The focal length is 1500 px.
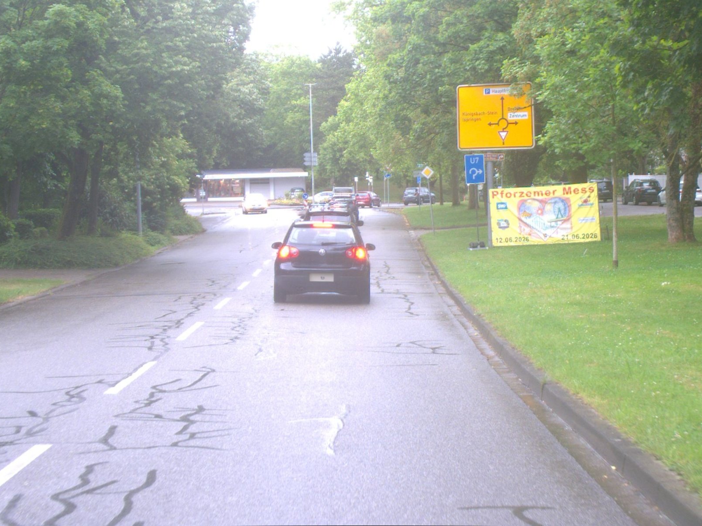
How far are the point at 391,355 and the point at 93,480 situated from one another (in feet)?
26.9

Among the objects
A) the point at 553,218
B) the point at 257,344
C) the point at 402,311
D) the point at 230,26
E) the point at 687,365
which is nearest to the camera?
the point at 687,365

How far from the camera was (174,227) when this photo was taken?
6304cm

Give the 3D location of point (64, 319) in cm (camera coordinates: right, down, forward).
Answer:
(-442, 86, 2325)

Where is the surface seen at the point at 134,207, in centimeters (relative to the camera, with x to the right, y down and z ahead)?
(-820, -209, 5676)

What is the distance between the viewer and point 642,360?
553 inches

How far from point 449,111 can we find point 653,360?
42.8m

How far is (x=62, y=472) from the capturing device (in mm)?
9136

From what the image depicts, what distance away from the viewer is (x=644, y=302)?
21867 mm

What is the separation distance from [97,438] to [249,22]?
109 ft

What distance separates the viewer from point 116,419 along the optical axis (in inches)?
453

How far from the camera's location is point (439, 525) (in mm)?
7674

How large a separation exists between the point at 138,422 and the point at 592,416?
3410 millimetres

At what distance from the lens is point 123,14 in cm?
3535

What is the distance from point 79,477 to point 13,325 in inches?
552

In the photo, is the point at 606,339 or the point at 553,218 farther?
the point at 553,218

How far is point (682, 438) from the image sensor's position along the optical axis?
367 inches

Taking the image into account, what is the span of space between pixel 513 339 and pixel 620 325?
1.36 m

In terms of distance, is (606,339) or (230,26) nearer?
(606,339)

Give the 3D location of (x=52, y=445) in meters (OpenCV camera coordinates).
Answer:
(-2.03, 1.24, 10.24)

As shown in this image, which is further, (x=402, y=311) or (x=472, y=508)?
(x=402, y=311)

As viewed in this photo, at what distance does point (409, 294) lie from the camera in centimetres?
2898

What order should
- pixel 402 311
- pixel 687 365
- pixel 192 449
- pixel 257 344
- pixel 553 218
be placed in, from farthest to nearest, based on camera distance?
pixel 553 218 > pixel 402 311 > pixel 257 344 > pixel 687 365 > pixel 192 449
